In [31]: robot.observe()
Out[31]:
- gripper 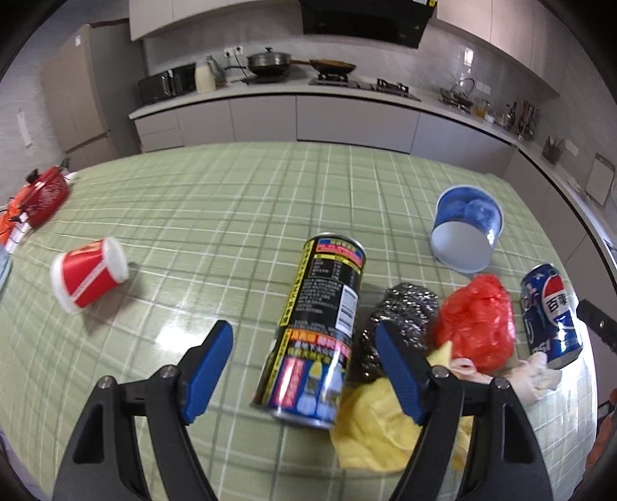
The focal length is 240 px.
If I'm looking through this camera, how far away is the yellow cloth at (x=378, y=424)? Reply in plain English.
Roughly 10.6 cm from the viewpoint.

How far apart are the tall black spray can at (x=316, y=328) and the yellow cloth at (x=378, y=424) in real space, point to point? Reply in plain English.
Roughly 7.0 cm.

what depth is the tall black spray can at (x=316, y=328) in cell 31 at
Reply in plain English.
Around 12.7 cm.

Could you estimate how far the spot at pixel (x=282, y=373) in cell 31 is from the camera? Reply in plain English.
The camera is 11.2 cm from the spot at pixel (x=282, y=373) in cell 31.

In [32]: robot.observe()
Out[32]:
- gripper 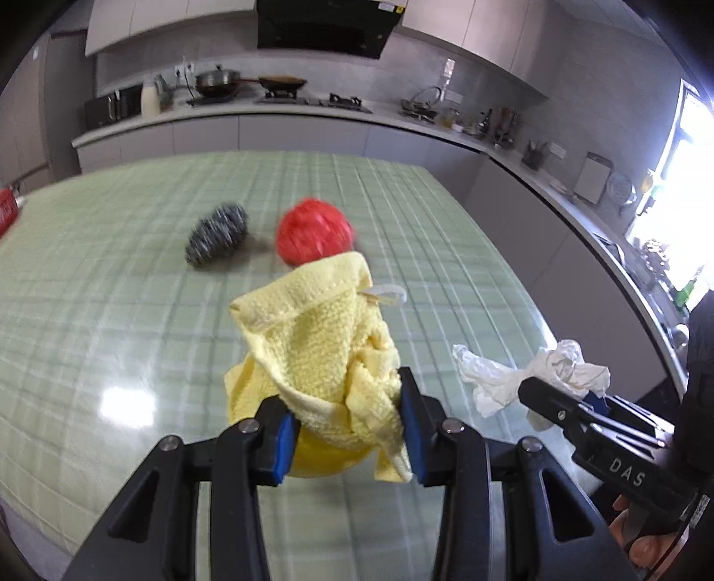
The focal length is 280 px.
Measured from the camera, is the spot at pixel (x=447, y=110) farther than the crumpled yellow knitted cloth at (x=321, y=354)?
Yes.

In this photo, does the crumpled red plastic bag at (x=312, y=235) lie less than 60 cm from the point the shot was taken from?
Yes.

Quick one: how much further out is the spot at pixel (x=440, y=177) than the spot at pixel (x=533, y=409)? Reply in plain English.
by 159.6 cm

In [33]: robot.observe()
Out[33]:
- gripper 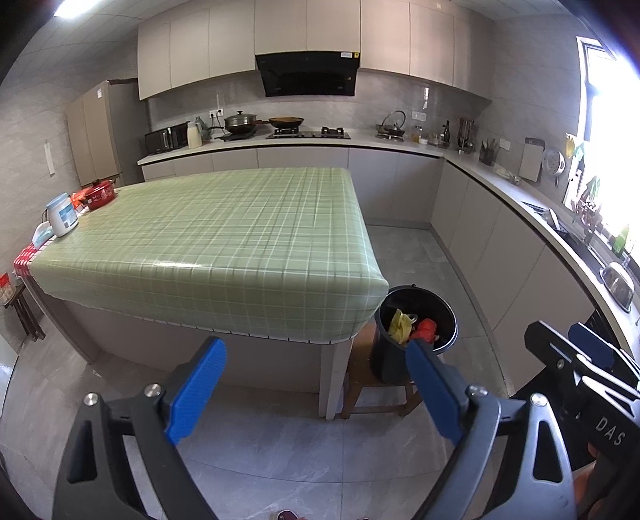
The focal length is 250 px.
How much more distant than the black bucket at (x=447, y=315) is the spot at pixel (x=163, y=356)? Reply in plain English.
I'd say 39.5 cm.

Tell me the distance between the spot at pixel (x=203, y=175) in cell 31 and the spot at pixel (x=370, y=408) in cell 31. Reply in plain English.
37.0 cm or so.

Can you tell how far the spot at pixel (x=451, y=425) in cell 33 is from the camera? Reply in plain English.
I'd say 6.5 cm.

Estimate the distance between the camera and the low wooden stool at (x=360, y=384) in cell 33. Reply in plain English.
Close to 72.1 cm.

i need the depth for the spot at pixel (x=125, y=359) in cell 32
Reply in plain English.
Looks like 17.1 cm.

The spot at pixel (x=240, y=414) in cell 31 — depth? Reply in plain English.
About 13.8 cm.

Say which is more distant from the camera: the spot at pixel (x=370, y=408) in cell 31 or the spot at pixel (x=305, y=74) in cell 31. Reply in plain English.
That would be the spot at pixel (x=305, y=74) in cell 31.

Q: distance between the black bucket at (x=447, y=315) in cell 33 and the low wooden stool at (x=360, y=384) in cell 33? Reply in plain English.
roughly 35.0 cm

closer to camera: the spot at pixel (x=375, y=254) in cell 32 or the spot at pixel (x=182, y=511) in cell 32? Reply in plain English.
It's the spot at pixel (x=182, y=511) in cell 32.

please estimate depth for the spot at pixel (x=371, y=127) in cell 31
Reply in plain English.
Close to 126.7 cm.

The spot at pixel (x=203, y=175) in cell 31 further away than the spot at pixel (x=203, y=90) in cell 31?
No.

